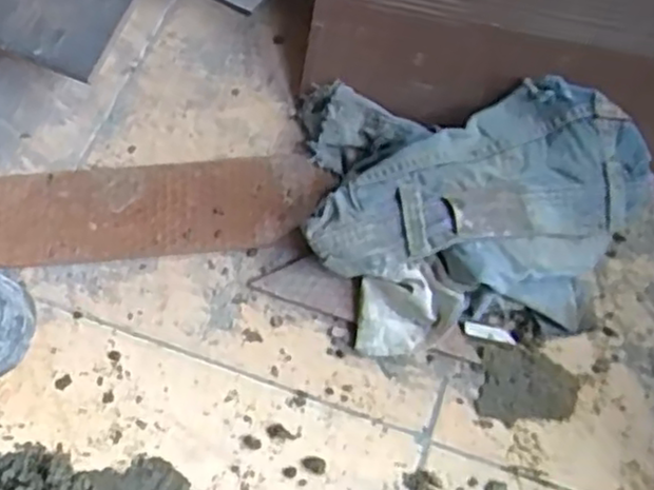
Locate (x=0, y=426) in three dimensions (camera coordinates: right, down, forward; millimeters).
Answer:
(-275, 153, 621)

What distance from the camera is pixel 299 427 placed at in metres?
0.616

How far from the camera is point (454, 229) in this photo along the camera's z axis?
610mm

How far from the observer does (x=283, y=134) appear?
73.2 centimetres

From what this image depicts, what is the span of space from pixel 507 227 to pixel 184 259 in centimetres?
29.2

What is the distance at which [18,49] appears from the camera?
67.7 centimetres

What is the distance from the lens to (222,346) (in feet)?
2.119

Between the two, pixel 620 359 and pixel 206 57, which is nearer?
pixel 620 359

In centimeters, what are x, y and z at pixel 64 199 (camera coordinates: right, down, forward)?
(-24.8, -4.3, 69.4)

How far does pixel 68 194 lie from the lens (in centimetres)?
69.6

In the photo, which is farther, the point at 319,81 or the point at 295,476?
the point at 319,81

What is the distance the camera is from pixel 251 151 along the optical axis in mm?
732

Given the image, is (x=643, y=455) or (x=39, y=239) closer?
(x=643, y=455)

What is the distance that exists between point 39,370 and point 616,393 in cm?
49.9

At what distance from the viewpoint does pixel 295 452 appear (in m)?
0.607

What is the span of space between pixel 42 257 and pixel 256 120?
244mm

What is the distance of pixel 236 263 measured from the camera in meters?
0.676

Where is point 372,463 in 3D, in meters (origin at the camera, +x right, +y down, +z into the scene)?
(0.038, 0.180, 0.605)

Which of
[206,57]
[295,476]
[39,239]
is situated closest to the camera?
[295,476]

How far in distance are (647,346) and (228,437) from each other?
37.2 centimetres

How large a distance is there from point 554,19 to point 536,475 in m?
0.403

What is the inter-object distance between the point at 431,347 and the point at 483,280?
8.0cm

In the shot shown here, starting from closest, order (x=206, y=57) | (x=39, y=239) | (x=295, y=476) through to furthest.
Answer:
(x=295, y=476) < (x=39, y=239) < (x=206, y=57)
